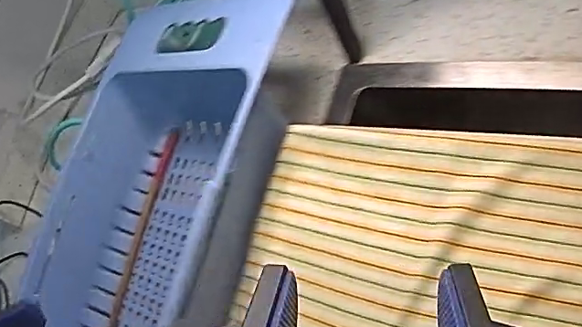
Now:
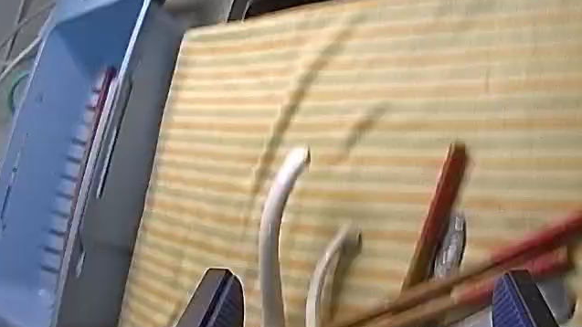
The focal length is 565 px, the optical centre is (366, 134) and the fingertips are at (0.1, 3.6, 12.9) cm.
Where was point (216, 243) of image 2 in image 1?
out of view
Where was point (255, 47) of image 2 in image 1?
[388, 167]
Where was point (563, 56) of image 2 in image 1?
out of view
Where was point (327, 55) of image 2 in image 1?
[488, 201]
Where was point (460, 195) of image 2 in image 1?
out of view
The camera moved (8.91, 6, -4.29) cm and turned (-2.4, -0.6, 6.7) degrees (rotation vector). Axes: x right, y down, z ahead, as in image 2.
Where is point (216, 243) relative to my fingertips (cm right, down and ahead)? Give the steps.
Match in image 1: out of view, so can't triangulate
Depth ≈ 31.8 cm
Right of the camera ≈ -8.8 cm
Down from the camera ≈ 6.4 cm
From the fingertips = (right, down, depth) - fingertips = (-8.8, 6.4, 31.8) - (0.1, 3.6, 12.9) = (-8.9, 2.8, 18.9) cm
Between the fingers? no
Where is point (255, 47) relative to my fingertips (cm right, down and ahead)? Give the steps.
Match in image 1: (388, 167)
Lens distortion: small
Corrected for the turn = (388, 167) rotated by (2.4, 0.6, -6.7) degrees = (396, 140)
Parallax in x = 396 - 255 = 141 px
Pixels from centre = 396 - 366 = 30 px
Depth = (focal length · move right - pixels from centre · move ahead) / parallax = (565 · 8.91 - 30 · (-4.29)) / 141 = (5034.15 - (-128.7)) / 141 = 5162.85 / 141 = 36.6 cm
Right of the camera ≈ -7.4 cm
Down from the camera ≈ -5.7 cm
From the fingertips = (right, down, depth) - fingertips = (-7.4, -5.7, 36.6) - (0.1, 3.6, 12.9) = (-7.5, -9.3, 23.7) cm
Between the fingers? no
